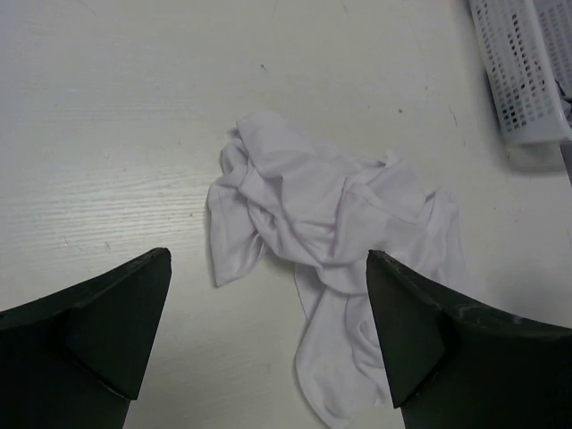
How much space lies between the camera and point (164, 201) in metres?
0.333

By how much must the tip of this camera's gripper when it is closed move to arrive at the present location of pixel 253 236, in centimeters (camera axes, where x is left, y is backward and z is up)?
(2.1, -20.5, -0.2)

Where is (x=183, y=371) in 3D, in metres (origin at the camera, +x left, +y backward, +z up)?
(0.086, -0.313, -0.138)

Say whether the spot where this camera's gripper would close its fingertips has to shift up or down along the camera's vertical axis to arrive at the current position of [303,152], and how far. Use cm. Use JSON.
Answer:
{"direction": "up", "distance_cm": 8.5}

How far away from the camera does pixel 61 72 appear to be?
31.6cm

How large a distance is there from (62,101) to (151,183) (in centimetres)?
10.5

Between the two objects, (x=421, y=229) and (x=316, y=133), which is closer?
(x=421, y=229)

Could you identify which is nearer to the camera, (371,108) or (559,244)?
(371,108)

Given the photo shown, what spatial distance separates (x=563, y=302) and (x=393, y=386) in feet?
2.051

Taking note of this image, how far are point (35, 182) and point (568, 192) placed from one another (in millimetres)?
805

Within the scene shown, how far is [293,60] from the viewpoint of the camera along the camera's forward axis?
42.6cm

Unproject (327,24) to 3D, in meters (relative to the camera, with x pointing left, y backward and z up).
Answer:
(-0.064, -0.461, 0.256)

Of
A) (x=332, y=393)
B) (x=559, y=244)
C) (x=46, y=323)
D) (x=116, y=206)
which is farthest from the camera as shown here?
(x=559, y=244)

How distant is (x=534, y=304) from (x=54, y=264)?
0.636 metres

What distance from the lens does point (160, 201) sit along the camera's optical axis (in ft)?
1.087

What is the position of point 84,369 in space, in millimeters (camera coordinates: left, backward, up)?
(49, -87, -38)

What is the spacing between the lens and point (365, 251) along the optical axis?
0.342 metres

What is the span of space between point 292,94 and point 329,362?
1.004ft

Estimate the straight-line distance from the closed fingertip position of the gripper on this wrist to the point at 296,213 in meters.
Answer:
0.184

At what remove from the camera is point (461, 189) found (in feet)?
1.675

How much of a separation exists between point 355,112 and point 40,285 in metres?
0.389

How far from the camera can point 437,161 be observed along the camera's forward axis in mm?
500

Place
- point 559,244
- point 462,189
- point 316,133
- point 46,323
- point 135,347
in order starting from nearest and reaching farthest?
1. point 46,323
2. point 135,347
3. point 316,133
4. point 462,189
5. point 559,244

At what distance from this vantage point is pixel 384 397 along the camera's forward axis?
0.391 meters

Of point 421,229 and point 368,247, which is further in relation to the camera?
point 421,229

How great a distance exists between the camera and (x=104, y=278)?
10.7cm

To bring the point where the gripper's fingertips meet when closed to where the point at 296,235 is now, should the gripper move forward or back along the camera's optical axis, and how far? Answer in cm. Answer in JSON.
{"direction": "forward", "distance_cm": 18.4}
